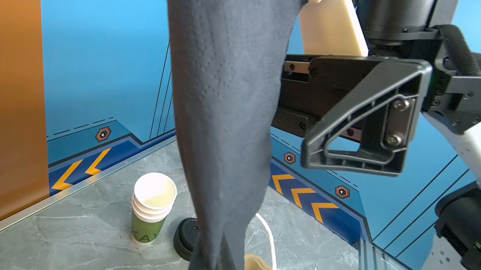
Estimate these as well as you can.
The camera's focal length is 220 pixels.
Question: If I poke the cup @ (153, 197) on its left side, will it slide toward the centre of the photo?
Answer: yes

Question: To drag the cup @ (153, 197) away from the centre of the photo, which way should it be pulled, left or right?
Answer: left

